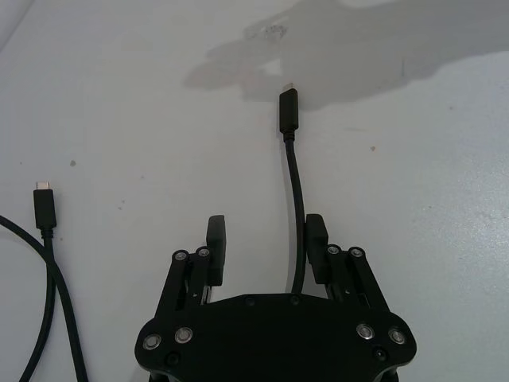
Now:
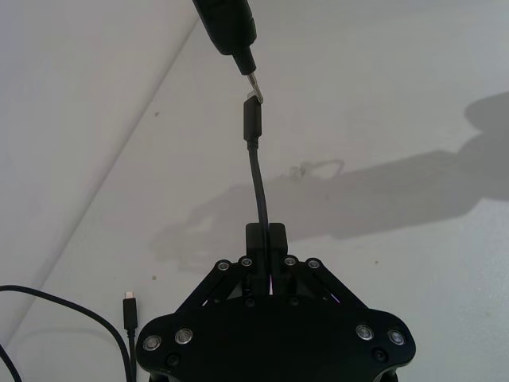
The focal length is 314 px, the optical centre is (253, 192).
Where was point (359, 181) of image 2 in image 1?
[360, 48]
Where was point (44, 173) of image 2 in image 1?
out of view
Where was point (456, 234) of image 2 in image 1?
[480, 120]
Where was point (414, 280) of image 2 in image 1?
[420, 174]
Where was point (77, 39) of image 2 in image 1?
out of view
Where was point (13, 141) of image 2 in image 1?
out of view
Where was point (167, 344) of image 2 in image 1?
on the gripper
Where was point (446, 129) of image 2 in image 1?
out of view
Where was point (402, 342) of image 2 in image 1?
on the gripper
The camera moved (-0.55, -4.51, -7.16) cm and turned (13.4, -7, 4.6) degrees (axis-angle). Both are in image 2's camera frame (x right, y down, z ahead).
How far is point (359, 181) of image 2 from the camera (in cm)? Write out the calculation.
Same point in image 1: (360, 48)
Lens distortion: small
Corrected for the turn = (360, 48) rotated by (-13.4, 7, -4.6) degrees = (386, 116)
Disparity in y = 116 - 181 = -65 px
Pixels from centre = 116 - 192 = -76 px
Depth = (focal length * move down - pixels from centre * move ahead) / disparity = (314 * (-4.51) - (-76) * (-7.16)) / (-65) = (-1416.14 - 544.16) / (-65) = -1960.3 / (-65) = 30.2 cm
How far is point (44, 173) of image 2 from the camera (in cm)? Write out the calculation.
Same point in image 1: out of view, so can't triangulate
Depth by eye ~ 42.3 cm
